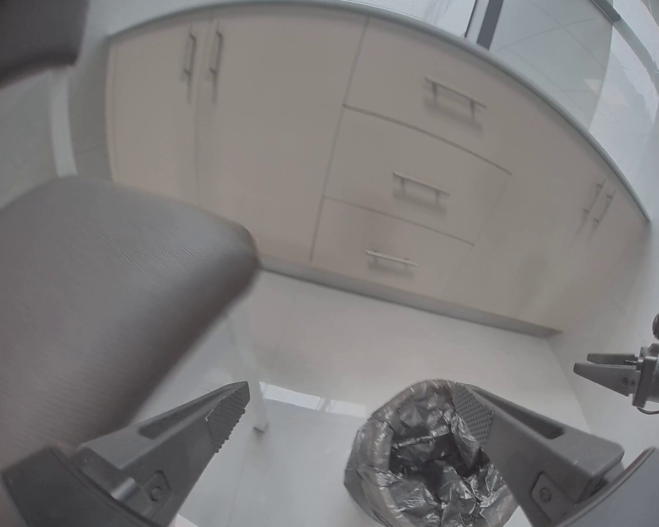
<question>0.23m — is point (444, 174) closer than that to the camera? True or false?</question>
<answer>false</answer>
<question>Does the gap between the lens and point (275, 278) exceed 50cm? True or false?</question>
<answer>true</answer>
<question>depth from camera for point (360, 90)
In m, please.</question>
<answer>0.410m</answer>
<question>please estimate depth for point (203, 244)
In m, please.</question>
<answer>0.107m</answer>
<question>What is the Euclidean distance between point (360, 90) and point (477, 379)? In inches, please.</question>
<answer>34.9in</answer>
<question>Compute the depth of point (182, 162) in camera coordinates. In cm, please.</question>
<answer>54.7cm</answer>
